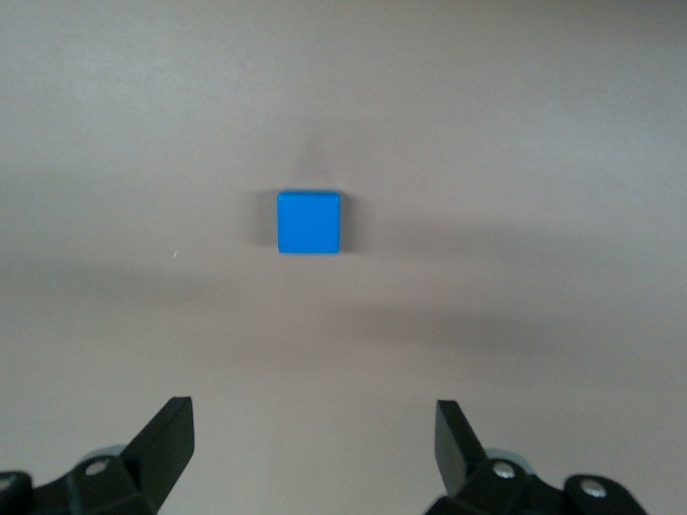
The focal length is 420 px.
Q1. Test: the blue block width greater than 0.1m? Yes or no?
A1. no

